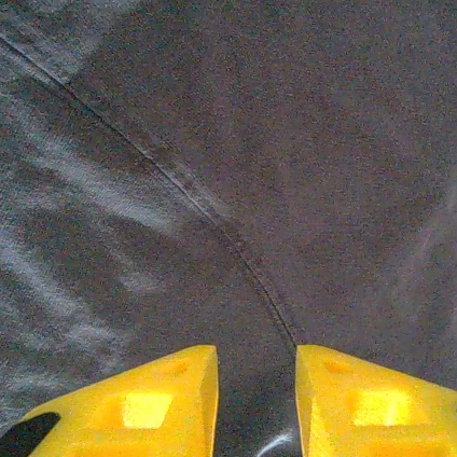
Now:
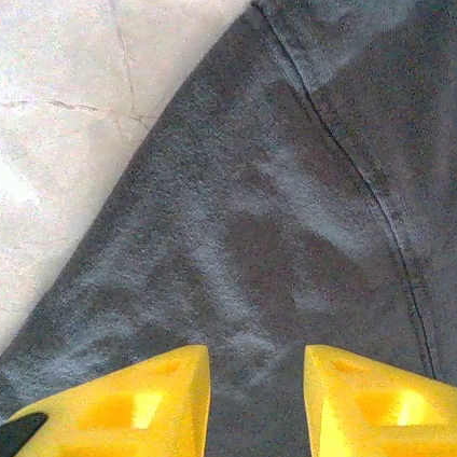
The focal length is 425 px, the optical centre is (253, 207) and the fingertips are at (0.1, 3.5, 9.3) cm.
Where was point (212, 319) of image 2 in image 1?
[43, 318]
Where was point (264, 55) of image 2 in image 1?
out of view
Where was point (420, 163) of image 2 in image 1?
[199, 131]
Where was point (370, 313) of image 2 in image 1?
[203, 283]
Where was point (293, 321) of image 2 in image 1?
[128, 305]
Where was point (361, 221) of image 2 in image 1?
[157, 197]
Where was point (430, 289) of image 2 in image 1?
[256, 250]
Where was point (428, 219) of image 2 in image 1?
[221, 183]
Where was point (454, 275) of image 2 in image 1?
[275, 232]
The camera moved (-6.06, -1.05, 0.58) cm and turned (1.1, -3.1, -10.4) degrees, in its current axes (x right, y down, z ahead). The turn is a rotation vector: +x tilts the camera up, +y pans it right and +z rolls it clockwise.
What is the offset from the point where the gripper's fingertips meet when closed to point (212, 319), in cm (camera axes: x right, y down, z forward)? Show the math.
Same point in image 1: (43, 318)
Lens distortion: small
Corrected for the turn = (43, 318) rotated by (-1.1, 3.1, 10.4) degrees = (53, 287)
Shift in x = 53 - 212 = -159 px
Pixels from centre = 53 - 253 = -200 px
Depth = (focal length × move right - pixels from centre × move ahead) / shift = (425 × (-6.06) - (-200) × 0.58) / (-159) = (-2575.5 - (-116)) / (-159) = -2459.5 / (-159) = 15.5 cm
Right of the camera = (x - centre x) × depth / focal length = (212 - 253) × 15.5 / 425 = -1.5 cm
Down from the camera = (y - centre y) × depth / focal length = (319 - 207) × 15.5 / 425 = 4.1 cm
From the fingertips = (right, down, depth) - fingertips = (-1.5, 4.1, 15.5) - (0.1, 3.5, 9.3) = (-1.6, 0.6, 6.2) cm
Between the fingers? no
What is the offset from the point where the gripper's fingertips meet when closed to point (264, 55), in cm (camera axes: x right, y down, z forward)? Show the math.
Same point in image 1: out of view, so can't triangulate
Estimated depth ≈ 12.2 cm
Right of the camera = (x - centre x) × depth / focal length = (264 - 253) × 12.2 / 425 = 0.3 cm
Down from the camera = (y - centre y) × depth / focal length = (55 - 207) × 12.2 / 425 = -4.4 cm
From the fingertips = (right, down, depth) - fingertips = (0.3, -4.4, 12.2) - (0.1, 3.5, 9.3) = (0.2, -7.9, 2.9) cm
Between the fingers? no
